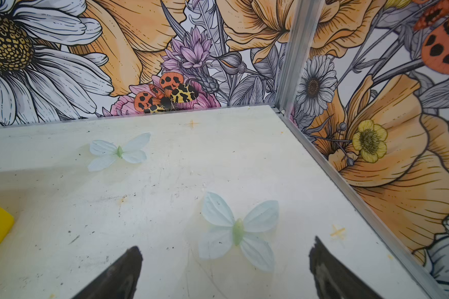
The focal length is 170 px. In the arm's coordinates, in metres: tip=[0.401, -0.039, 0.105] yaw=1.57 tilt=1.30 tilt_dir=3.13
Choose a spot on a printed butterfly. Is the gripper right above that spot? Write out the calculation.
Printed butterfly: at (233, 232)
Where the gripper would land: (222, 296)
Gap right in the image ≈ 0.013 m
Gap up in the image ≈ 0.059 m
Image right, in the arm's axes = (cos(yaw), sin(yaw)) = (cos(1.57), sin(1.57)) = (0.001, 1.000)
Image up, in the arm's axes = (-sin(yaw), cos(yaw)) = (-1.000, 0.001)
Move = gap right × image right + gap up × image up = 0.013 × (0.001, 1.000) + 0.059 × (-1.000, 0.001) = (-0.059, 0.013) m
New position = tip + move = (0.401, -0.039) + (-0.059, 0.013) = (0.342, -0.026) m
Length of the move = √((-0.059)² + 0.013²) = 0.060 m
Lined up (within 0.02 m)? 0.060 ≥ 0.02, so no
